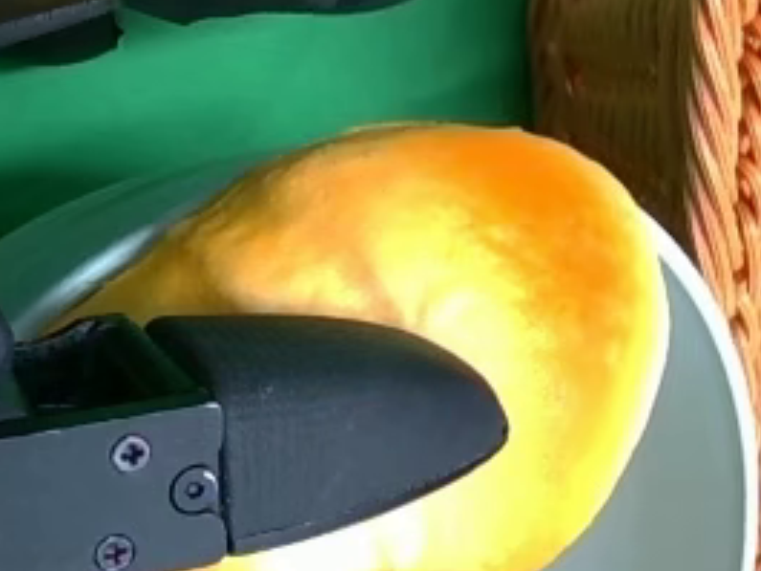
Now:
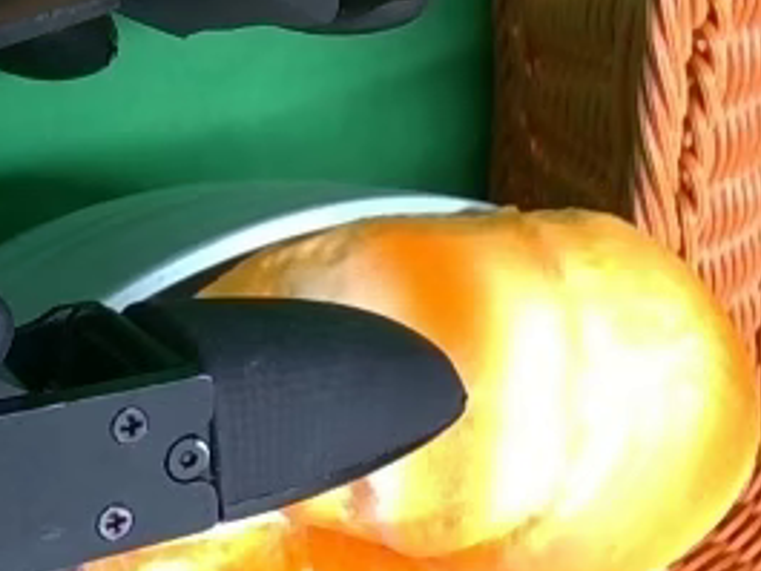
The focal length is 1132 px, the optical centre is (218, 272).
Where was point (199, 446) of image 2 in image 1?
[207, 476]
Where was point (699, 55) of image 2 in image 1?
[751, 53]
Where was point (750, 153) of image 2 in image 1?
out of view
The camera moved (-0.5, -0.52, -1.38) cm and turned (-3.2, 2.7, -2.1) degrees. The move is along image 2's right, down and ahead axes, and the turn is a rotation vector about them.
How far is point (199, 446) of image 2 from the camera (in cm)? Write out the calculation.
In image 1: (207, 476)
Lens distortion: small
Without the rotation = (207, 476) rotated by (3.2, -2.7, 2.1) degrees = (148, 410)
Shift in x = 148 - 199 = -51 px
Pixels from centre = 148 - 218 = -70 px
Depth = (focal length * move right - pixels from centre * move ahead) / shift = (1132 * (-0.5) - (-70) * (-1.38)) / (-51) = (-566 - 96.6) / (-51) = -662.6 / (-51) = 13.0 cm
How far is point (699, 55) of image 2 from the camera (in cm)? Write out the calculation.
In image 1: (751, 53)
Lens distortion: small
Without the rotation = (751, 53) rotated by (3.2, -2.7, 2.1) degrees = (702, 11)
Shift in y = 11 - 55 = -44 px
Pixels from centre = 11 - 272 = -261 px
Depth = (focal length * move down - pixels from centre * move ahead) / shift = (1132 * (-0.52) - (-261) * (-1.38)) / (-44) = (-588.64 - 360.18) / (-44) = -948.82 / (-44) = 21.6 cm
